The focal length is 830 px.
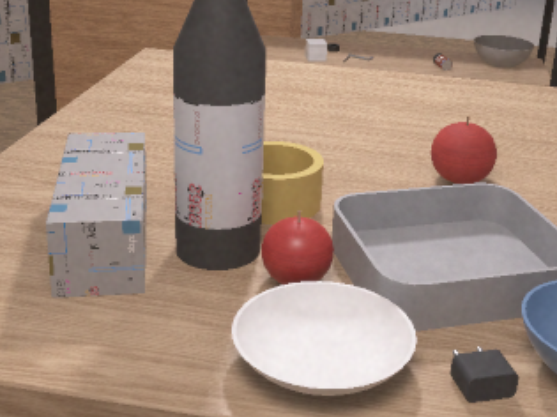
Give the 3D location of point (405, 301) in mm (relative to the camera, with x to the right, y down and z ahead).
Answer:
(98, 71, 641)

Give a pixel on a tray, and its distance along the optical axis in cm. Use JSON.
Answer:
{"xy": [451, 250], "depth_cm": 76.4}

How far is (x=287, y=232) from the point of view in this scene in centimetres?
68.0

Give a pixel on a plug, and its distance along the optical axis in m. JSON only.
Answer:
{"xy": [483, 375], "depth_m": 0.571}

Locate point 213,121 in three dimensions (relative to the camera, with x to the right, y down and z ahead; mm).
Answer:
(-52, -70, 665)

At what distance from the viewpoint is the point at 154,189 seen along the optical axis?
2.842 ft

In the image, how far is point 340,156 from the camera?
964 mm

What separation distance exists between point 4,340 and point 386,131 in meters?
0.566

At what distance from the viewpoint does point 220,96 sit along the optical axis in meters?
0.655

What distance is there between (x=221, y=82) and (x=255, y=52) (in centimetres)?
3.7

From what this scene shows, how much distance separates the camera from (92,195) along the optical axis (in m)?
0.694

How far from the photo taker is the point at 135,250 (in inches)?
26.39

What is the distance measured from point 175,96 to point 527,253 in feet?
1.149

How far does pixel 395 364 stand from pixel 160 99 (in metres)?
0.637

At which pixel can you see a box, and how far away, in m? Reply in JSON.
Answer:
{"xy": [99, 216], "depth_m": 0.661}

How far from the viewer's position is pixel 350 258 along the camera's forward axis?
2.336ft

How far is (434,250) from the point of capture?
0.763m
